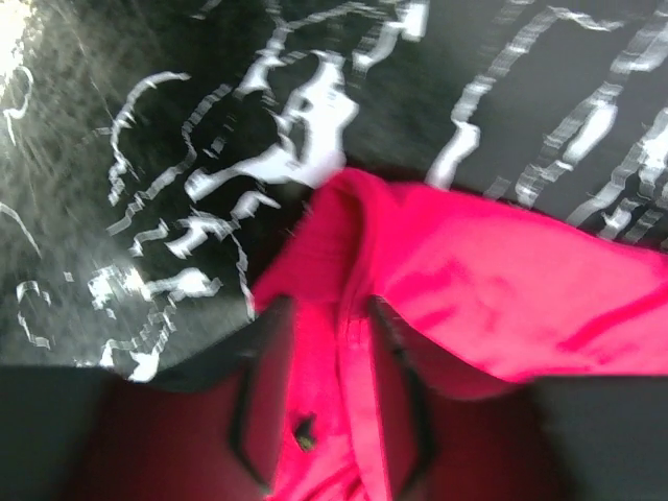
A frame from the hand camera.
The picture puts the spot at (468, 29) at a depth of 13.0 cm.
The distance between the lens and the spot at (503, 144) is 16.0 cm.
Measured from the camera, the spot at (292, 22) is 10.9 cm away.
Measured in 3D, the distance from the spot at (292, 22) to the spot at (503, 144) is 9.5 cm.
